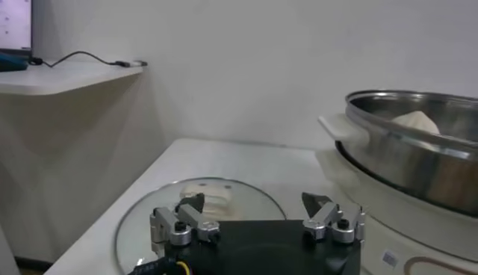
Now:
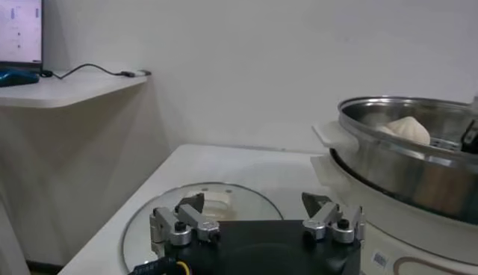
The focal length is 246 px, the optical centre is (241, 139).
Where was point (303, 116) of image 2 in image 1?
[304, 111]
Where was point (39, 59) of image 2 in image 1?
[28, 46]
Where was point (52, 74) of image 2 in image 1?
[42, 62]
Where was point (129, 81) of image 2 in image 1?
[124, 71]
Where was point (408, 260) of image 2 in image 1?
[420, 260]
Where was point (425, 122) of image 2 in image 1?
[435, 117]
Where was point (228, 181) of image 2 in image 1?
[228, 176]
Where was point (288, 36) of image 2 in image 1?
[291, 27]
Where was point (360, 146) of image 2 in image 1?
[370, 139]
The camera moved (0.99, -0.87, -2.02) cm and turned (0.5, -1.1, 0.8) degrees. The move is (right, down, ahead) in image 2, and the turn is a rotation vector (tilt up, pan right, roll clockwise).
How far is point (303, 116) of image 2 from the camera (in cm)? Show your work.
Same point in image 1: (304, 111)
Lens distortion: small
Without the rotation = (304, 111) rotated by (-0.5, 1.1, -0.8) degrees = (309, 112)
Parallax in x = 309 − 303 = 6 px, too small to triangulate
Depth by eye ≈ 70.4 cm
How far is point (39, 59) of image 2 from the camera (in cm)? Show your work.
Same point in image 1: (28, 46)
Lens distortion: small
Without the rotation = (28, 46) rotated by (-0.5, 1.1, -0.8) degrees = (36, 53)
Parallax in y = 53 − 59 = -6 px, too small to triangulate
Depth by eye ≈ 67.3 cm
